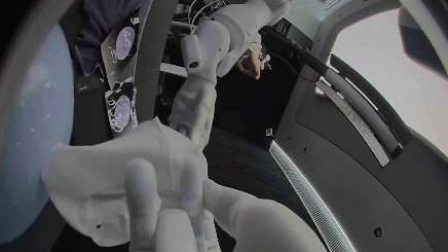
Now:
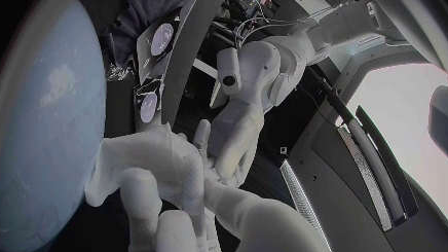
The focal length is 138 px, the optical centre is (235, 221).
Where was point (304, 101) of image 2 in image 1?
[281, 78]
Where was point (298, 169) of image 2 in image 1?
[287, 146]
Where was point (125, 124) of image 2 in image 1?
[102, 131]
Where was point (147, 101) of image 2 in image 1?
[120, 105]
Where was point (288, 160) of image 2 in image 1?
[275, 141]
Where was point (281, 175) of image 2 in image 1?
[271, 157]
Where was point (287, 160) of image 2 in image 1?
[274, 141]
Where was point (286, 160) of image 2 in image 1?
[273, 142]
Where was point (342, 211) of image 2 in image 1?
[338, 174]
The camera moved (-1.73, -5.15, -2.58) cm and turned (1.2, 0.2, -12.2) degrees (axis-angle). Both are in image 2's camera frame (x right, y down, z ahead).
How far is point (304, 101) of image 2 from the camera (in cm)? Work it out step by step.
Match in image 1: (281, 78)
Lens distortion: too large to triangulate
Estimated depth ≈ 213.1 cm
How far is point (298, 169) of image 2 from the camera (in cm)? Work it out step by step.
Match in image 1: (287, 146)
Lens distortion: too large to triangulate
Estimated depth ≈ 216.3 cm
